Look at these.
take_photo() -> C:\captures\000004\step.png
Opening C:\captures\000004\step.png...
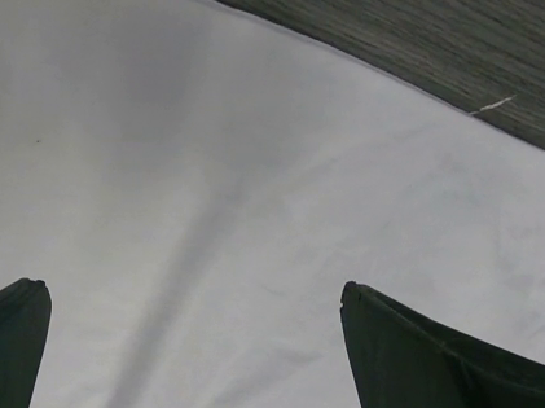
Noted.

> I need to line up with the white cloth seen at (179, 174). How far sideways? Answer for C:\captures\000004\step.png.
0.007 m left
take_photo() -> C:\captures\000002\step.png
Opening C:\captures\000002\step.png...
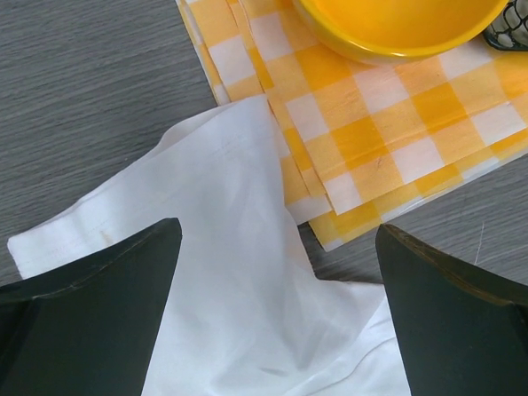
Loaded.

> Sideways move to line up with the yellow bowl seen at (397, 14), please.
0.067 m right
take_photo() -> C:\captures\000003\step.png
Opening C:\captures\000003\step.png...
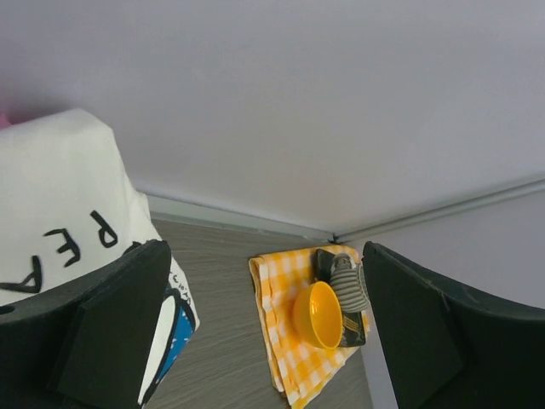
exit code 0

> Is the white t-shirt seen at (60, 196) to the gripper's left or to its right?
left
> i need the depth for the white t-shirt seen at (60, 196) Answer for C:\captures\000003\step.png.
approx. 0.204 m
